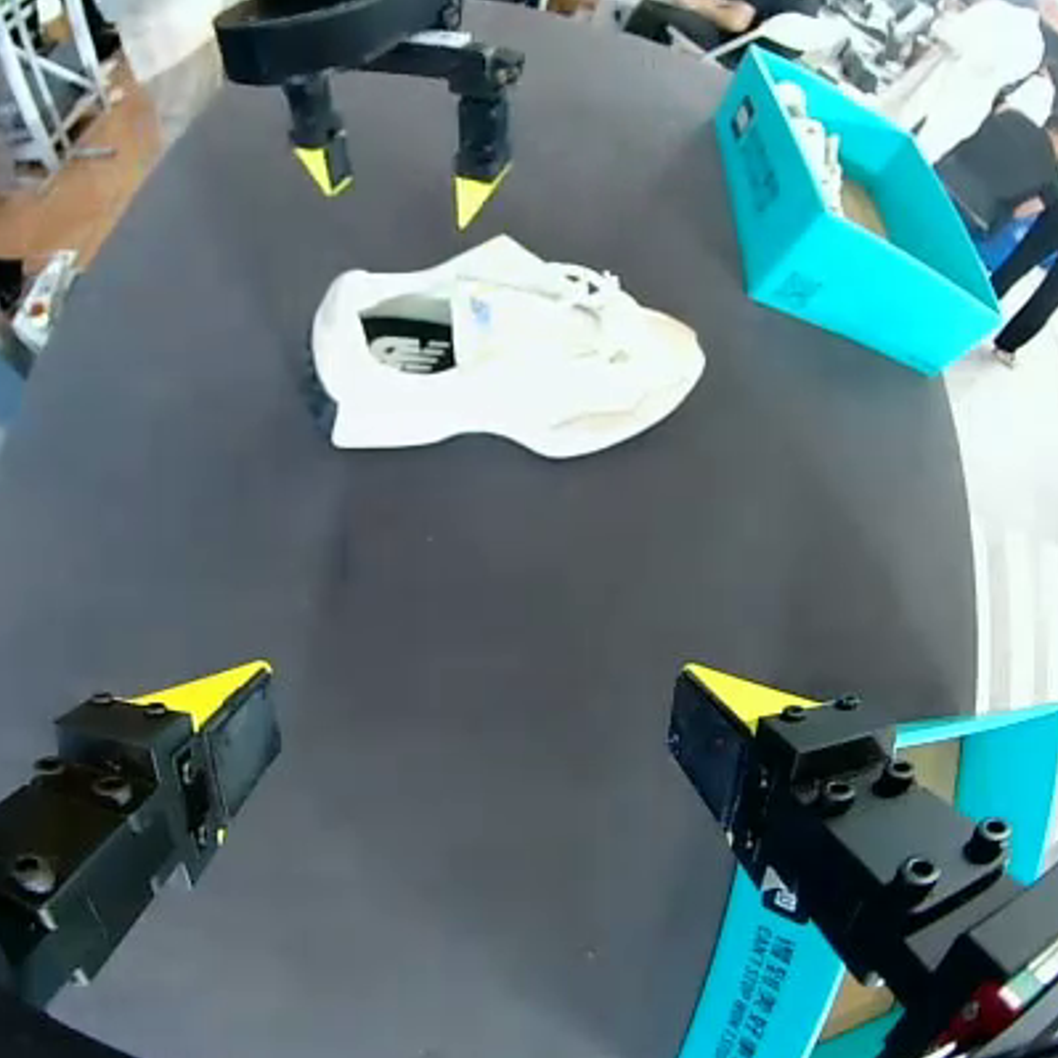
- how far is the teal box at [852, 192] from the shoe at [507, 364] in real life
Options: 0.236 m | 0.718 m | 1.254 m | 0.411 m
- 0.718 m
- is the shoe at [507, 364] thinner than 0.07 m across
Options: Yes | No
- No
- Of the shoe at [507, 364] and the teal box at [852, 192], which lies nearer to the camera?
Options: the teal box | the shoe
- the shoe
